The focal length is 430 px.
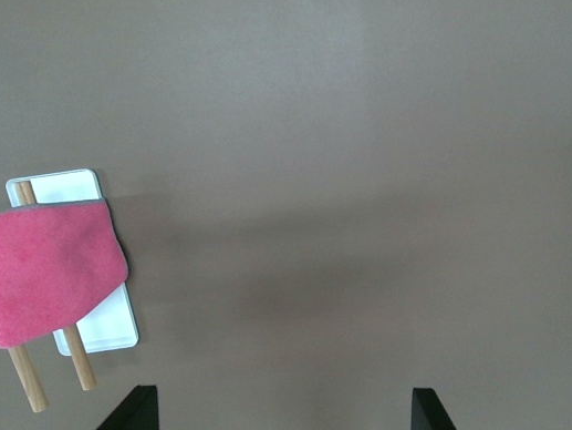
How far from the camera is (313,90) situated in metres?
0.515

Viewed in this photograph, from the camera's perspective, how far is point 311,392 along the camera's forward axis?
60.9 cm

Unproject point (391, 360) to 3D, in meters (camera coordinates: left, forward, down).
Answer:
(-0.150, 0.594, 0.207)

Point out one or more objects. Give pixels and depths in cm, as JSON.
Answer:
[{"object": "pink-red towel", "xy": [40, 270], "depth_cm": 45.7}]

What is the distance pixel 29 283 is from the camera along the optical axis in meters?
0.450

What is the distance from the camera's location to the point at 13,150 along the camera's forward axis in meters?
0.541

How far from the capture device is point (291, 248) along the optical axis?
1.837 ft

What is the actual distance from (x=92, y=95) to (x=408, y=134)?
381 mm

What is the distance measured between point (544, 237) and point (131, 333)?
1.872ft

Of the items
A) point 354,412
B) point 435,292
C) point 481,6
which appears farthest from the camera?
point 354,412

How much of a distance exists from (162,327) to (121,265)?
104 millimetres

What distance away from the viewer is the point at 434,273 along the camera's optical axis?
0.563 meters

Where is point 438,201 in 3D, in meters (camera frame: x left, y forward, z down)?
(-0.197, 0.541, -0.018)

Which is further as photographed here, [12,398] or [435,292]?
[12,398]

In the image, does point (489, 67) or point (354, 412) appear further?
point (354, 412)

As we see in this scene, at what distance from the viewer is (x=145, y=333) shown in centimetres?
59.3

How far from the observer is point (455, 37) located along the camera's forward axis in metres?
0.497

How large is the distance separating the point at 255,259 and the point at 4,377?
39.3 cm
